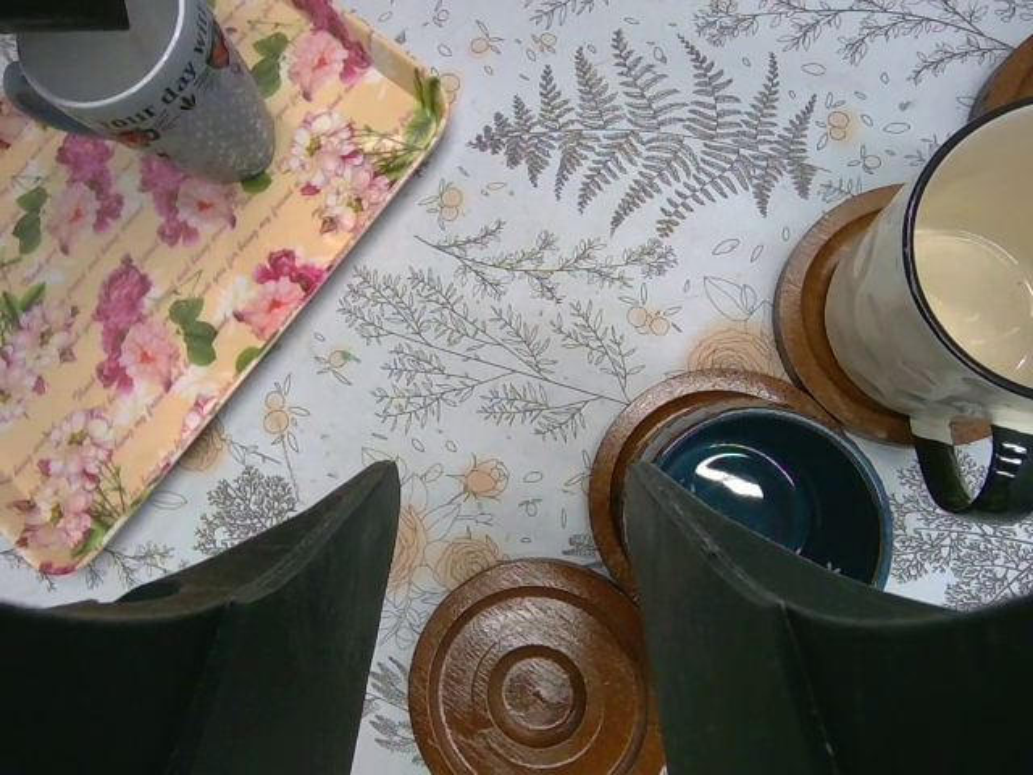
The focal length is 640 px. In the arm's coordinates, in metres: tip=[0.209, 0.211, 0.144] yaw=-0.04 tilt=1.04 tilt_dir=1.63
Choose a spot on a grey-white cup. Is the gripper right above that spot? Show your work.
Grey-white cup: at (163, 87)
Spot straight below the gripper: (563, 485)
Gap right in the image ≈ -0.137 m
Gap up in the image ≈ 0.143 m
Image right, in the arm's axes = (cos(yaw), sin(yaw)) = (cos(-0.04), sin(-0.04)) = (0.999, -0.040)
Image up, in the arm's axes = (-sin(yaw), cos(yaw)) = (0.040, 0.999)
Move = gap right * image right + gap up * image up = -0.137 * (0.999, -0.040) + 0.143 * (0.040, 0.999) = (-0.131, 0.148) m
New position = tip + move = (0.209, 0.211) + (-0.131, 0.148) = (0.078, 0.359) m
Length of the move = sqrt((-0.131)^2 + 0.148^2) = 0.198 m
Lined up (within 0.02 m)? 0.198 >= 0.02, so no
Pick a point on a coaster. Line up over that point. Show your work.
Coaster: at (528, 677)
Spot straight below the gripper: (563, 485)
Gap right in the image ≈ -0.015 m
Gap up in the image ≈ -0.079 m
Image right, in the arm's axes = (cos(yaw), sin(yaw)) = (cos(-0.04), sin(-0.04)) = (0.999, -0.040)
Image up, in the arm's axes = (-sin(yaw), cos(yaw)) = (0.040, 0.999)
Move = gap right * image right + gap up * image up = -0.015 * (0.999, -0.040) + (-0.079) * (0.040, 0.999) = (-0.018, -0.078) m
New position = tip + move = (0.209, 0.211) + (-0.018, -0.078) = (0.191, 0.133) m
Length of the move = sqrt((-0.018)^2 + (-0.078)^2) = 0.080 m
Lined up already (within 0.02 m)? 0.080 >= 0.02, so no
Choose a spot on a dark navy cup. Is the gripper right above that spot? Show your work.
Dark navy cup: at (772, 469)
Spot straight below the gripper: (563, 485)
Gap right in the image ≈ 0.084 m
Gap up in the image ≈ 0.006 m
Image right, in the arm's axes = (cos(yaw), sin(yaw)) = (cos(-0.04), sin(-0.04)) = (0.999, -0.040)
Image up, in the arm's axes = (-sin(yaw), cos(yaw)) = (0.040, 0.999)
Move = gap right * image right + gap up * image up = 0.084 * (0.999, -0.040) + 0.006 * (0.040, 0.999) = (0.084, 0.003) m
New position = tip + move = (0.209, 0.211) + (0.084, 0.003) = (0.293, 0.214) m
Length of the move = sqrt(0.084^2 + 0.003^2) = 0.084 m
Lined up (within 0.02 m)? 0.084 >= 0.02, so no
